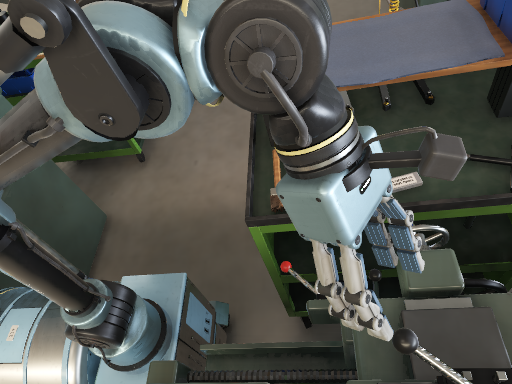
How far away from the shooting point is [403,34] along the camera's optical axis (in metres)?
0.899

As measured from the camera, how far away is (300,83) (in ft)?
0.733

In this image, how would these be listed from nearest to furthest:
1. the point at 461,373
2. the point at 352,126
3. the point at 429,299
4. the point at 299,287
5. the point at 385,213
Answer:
the point at 352,126
the point at 385,213
the point at 461,373
the point at 429,299
the point at 299,287

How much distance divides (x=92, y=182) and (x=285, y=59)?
8.042 feet

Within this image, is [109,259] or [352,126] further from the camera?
[109,259]

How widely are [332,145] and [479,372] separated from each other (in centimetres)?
36.8

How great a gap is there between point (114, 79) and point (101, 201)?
226.8 centimetres

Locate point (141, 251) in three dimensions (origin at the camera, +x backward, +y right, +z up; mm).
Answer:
(-2010, -618, -321)

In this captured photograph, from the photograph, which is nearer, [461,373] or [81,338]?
[461,373]

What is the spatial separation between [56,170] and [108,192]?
52.1 cm

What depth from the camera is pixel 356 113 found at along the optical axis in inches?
43.18

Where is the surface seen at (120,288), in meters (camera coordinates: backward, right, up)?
(-0.904, -0.329, -0.234)

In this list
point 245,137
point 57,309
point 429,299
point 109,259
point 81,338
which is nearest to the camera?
point 429,299

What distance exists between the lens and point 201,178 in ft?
7.308

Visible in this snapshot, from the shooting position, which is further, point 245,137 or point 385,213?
point 245,137

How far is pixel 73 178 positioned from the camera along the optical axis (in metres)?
2.479

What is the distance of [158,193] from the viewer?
7.323 ft

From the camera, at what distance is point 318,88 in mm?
250

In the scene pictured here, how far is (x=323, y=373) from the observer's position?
0.763 meters

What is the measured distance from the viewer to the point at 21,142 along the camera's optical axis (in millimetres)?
324

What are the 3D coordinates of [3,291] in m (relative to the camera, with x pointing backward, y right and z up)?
(-1.275, -0.865, -0.341)

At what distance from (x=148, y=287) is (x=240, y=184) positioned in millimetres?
1049

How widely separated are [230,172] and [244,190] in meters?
0.172
